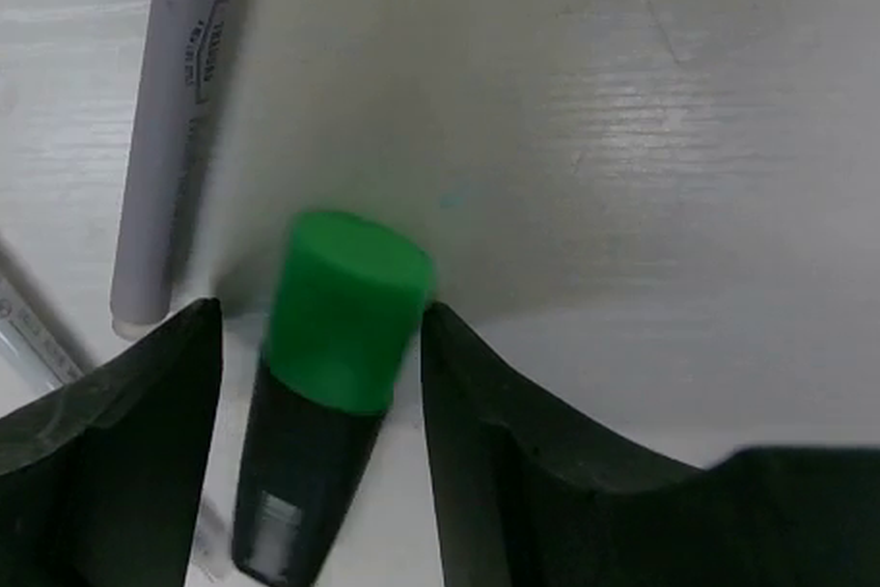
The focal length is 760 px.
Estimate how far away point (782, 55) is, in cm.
11.5
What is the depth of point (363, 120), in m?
0.125
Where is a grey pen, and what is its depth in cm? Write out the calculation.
Location: (180, 112)
Endpoints: (146, 41), (233, 55)
Apparent span = sqrt((233 - 146)**2 + (55 - 41)**2) = 88 px
True span ~ 1.4 cm
Depth = focal length * true span / apparent span = 760 * 1.4 / 88 = 12.1 cm
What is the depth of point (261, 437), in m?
0.150
